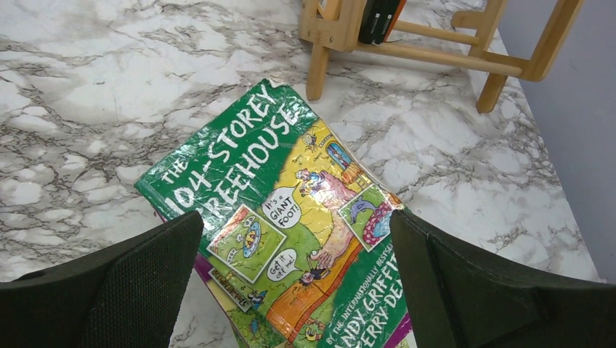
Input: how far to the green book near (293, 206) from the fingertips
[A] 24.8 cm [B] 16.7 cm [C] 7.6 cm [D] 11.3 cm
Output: C
